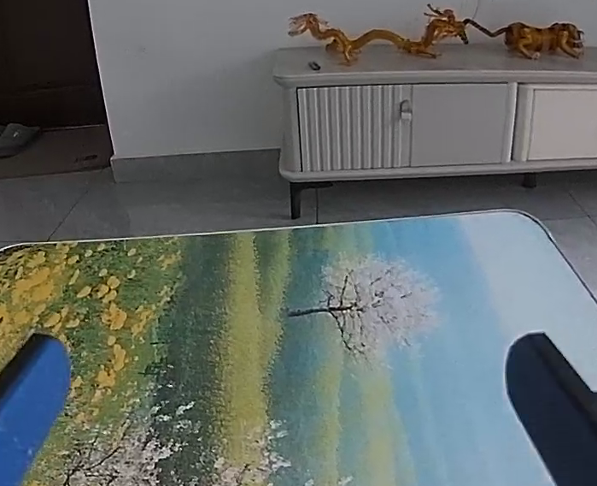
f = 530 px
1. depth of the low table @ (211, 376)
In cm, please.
36.6 cm
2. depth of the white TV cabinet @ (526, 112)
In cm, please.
130.5 cm
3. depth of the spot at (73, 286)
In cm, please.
46.4 cm
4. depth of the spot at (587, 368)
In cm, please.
33.4 cm
